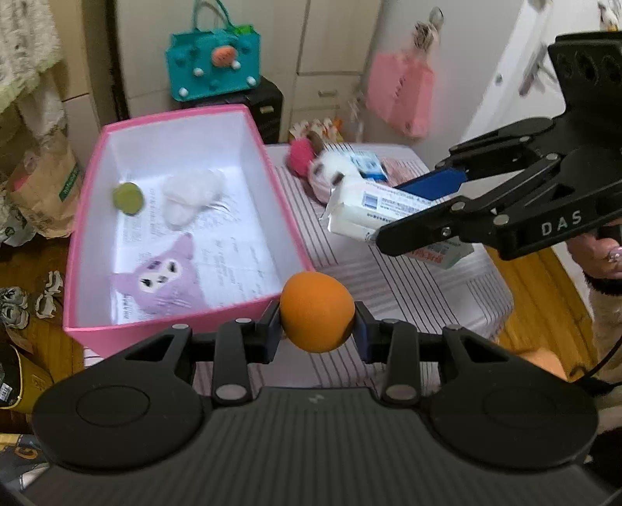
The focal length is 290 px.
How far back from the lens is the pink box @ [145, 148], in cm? 34.8cm
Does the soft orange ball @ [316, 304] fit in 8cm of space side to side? yes
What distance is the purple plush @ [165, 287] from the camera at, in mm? 262mm
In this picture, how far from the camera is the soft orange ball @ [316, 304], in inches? 5.4in
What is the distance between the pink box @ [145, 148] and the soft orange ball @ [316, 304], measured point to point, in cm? 35.9cm
